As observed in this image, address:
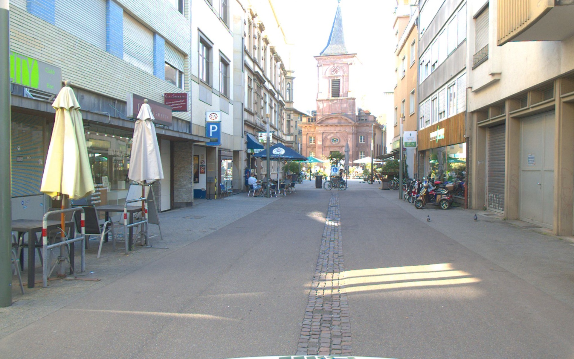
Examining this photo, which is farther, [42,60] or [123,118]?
[123,118]

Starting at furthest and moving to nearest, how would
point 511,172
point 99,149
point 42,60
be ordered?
1. point 99,149
2. point 511,172
3. point 42,60

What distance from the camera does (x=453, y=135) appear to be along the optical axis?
71.3ft

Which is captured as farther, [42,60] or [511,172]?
[511,172]

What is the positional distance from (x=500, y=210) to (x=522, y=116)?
381cm

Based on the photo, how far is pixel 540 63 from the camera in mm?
12608

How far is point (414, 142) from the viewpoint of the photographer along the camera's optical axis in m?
31.1

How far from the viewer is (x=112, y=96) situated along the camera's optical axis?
12.9 meters

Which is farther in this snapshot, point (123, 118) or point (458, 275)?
point (123, 118)

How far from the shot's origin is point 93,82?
38.8 feet

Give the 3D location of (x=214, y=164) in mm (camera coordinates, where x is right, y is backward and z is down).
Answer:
(-3931, -24666, -596)

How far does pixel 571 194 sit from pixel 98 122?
36.7 feet

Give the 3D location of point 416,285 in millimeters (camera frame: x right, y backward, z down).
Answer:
(1724, -6644, 1428)

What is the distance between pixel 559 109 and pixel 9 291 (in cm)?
1194

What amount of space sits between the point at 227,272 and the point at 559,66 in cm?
928

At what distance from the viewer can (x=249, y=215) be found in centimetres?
1663

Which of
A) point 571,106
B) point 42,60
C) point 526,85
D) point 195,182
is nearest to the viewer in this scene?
point 42,60

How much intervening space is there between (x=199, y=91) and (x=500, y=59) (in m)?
12.3

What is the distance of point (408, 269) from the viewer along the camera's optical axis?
7.87 m

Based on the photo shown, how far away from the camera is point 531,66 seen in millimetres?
13201

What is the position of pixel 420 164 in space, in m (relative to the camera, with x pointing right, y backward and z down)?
(8.30, -31.04, -0.75)

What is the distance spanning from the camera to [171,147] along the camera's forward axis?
1987 centimetres

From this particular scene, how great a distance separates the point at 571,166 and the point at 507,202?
3865 mm
